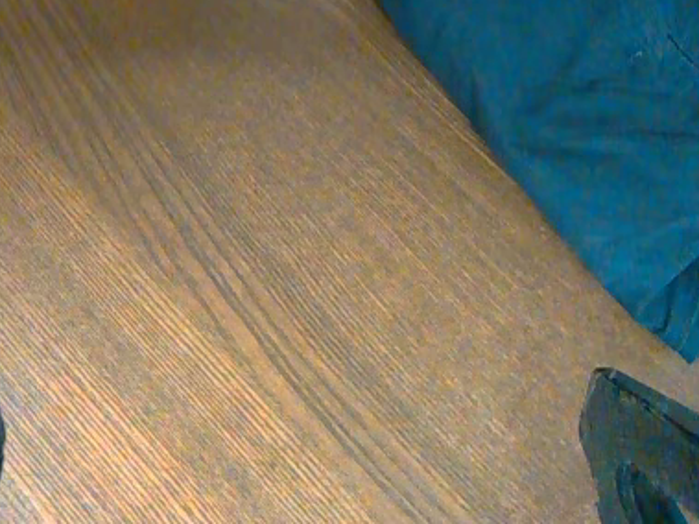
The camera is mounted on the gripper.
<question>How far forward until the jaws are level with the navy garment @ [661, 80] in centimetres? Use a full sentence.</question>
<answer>The axial distance from the jaws to the navy garment @ [661, 80] is 24.5 centimetres.</answer>
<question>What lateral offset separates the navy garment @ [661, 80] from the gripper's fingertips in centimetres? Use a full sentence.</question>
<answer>The lateral offset of the navy garment @ [661, 80] from the gripper fingertips is 19.6 centimetres to the right.</answer>
